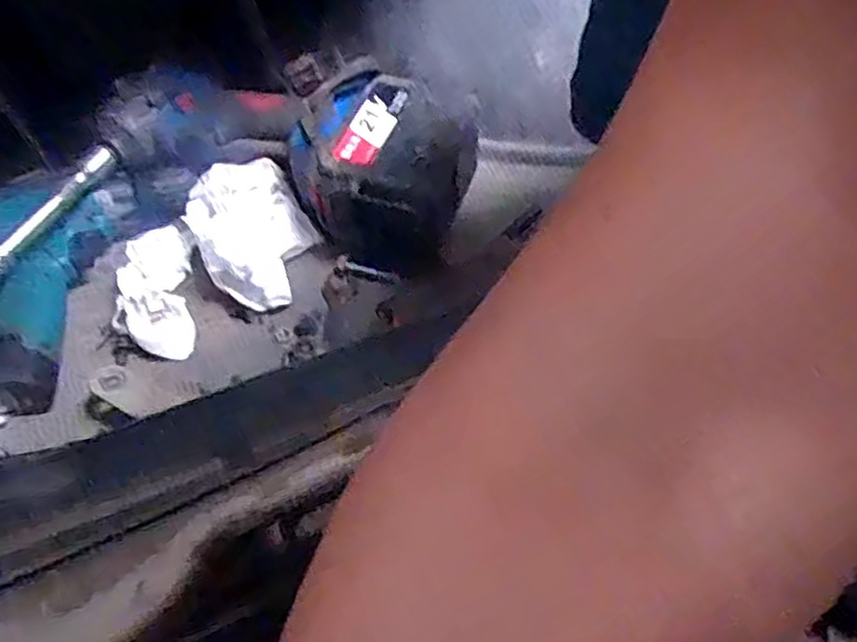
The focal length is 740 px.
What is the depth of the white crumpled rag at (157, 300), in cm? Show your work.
Edges: (169, 224), (169, 360)
Physical size ≈ 9.6 cm
Apparent size = 360 - 224 = 136 px
Distance = focal length · physical size / apparent size = 740 · 9.6 / 136 = 52.2 cm
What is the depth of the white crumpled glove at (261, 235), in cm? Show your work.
Edges: (211, 165), (291, 303)
Physical size ≈ 11.4 cm
Apparent size = √((291 - 211)² + (303 - 165)²) = 160 px
Distance = focal length · physical size / apparent size = 740 · 11.4 / 160 = 52.7 cm
